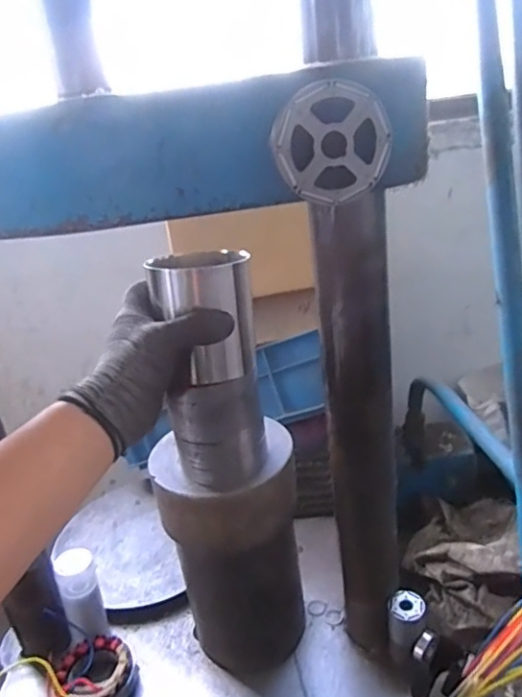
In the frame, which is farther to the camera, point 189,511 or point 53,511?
point 189,511

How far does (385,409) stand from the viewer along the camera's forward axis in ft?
1.810

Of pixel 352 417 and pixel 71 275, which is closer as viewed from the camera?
pixel 352 417

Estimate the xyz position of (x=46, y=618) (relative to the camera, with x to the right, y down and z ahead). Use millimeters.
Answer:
(-245, 309, 670)

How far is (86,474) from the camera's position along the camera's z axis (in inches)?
16.91

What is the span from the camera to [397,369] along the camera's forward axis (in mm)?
1221

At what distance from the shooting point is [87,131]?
0.397 metres

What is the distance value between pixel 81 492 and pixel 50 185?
21.8 cm

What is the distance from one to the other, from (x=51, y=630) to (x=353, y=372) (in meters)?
0.466

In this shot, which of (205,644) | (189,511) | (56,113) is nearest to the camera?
(56,113)

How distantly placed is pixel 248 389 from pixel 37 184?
9.35 inches

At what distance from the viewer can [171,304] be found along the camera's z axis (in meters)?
0.509

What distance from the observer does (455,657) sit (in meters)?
0.660

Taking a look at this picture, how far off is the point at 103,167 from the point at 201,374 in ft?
0.636

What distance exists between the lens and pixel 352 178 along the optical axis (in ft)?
1.307

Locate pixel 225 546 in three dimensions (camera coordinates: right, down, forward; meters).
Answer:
(-0.035, 0.191, 0.563)

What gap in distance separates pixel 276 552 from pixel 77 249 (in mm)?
753

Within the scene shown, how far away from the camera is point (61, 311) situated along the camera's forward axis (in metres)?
1.188

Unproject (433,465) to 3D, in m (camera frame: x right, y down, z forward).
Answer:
(0.301, 0.204, 1.017)

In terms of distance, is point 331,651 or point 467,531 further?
point 467,531

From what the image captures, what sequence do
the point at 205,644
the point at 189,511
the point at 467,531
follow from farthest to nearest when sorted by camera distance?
the point at 467,531
the point at 205,644
the point at 189,511

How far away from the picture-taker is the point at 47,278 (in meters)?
1.144

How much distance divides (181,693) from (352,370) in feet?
1.340
